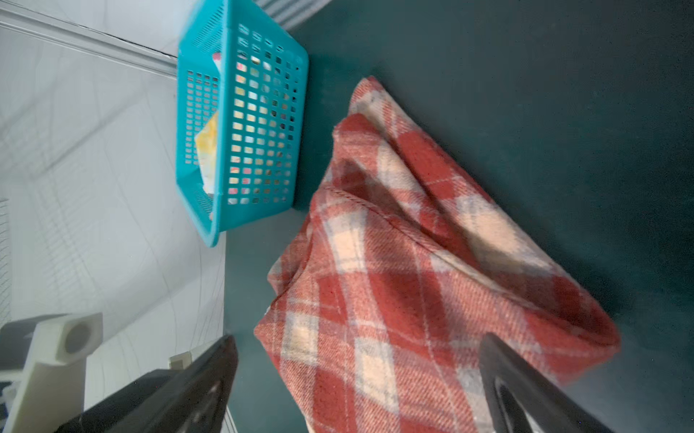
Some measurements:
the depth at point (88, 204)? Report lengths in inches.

18.7

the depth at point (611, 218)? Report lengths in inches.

4.6

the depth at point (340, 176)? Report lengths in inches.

8.8

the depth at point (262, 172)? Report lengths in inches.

11.1

